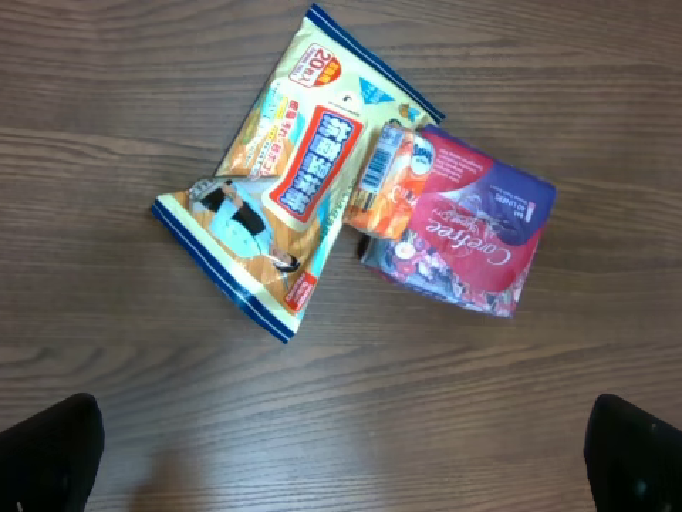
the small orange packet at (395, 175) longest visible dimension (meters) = 0.075
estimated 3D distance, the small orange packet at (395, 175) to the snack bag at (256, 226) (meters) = 0.106
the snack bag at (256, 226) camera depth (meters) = 0.334
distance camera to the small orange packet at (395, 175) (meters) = 0.310
